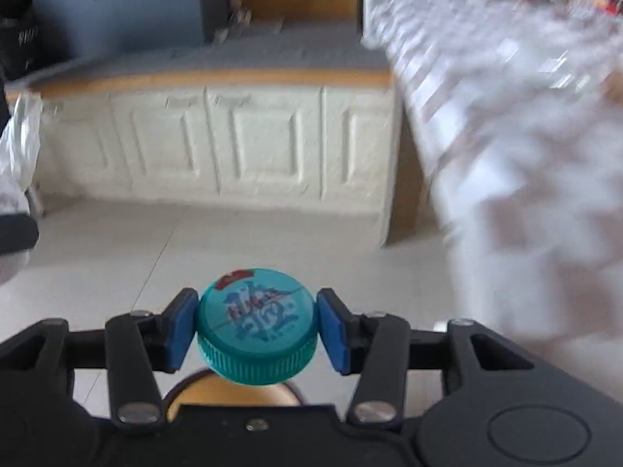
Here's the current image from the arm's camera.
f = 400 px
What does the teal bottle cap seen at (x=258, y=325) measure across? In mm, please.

38 mm.

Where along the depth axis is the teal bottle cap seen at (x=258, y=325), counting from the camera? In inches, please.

4.8 in.

